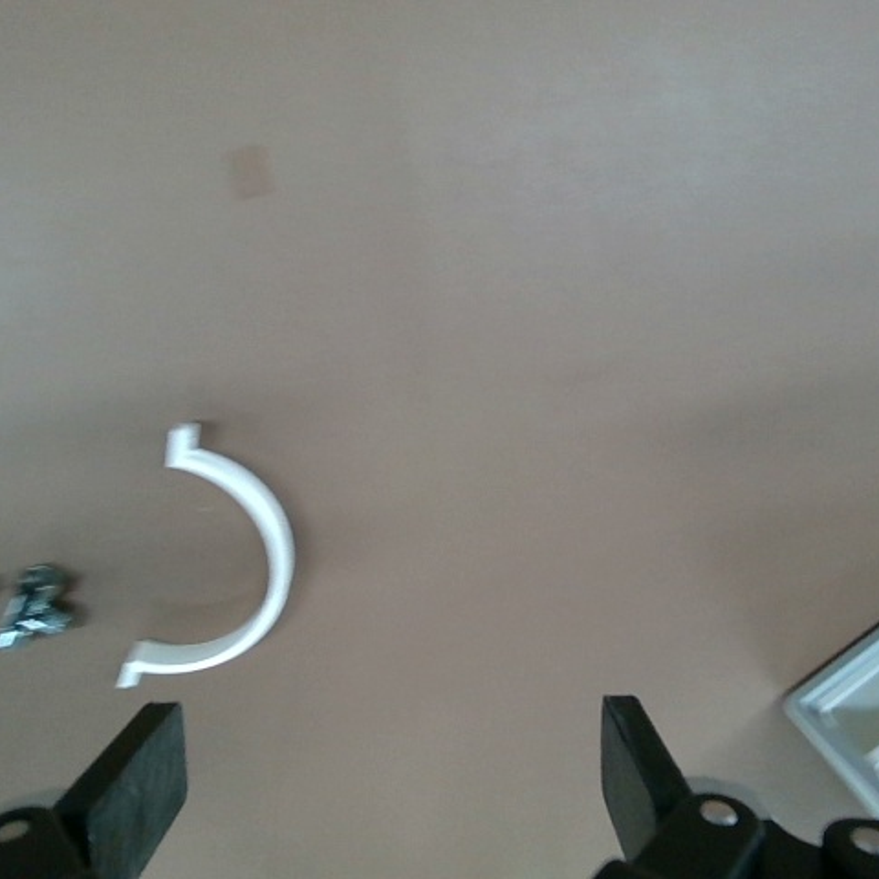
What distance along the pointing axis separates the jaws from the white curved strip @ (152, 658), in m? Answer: 0.322 meters
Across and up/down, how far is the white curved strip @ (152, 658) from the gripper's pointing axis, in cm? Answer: left 19.3 centimeters and down 11.5 centimeters
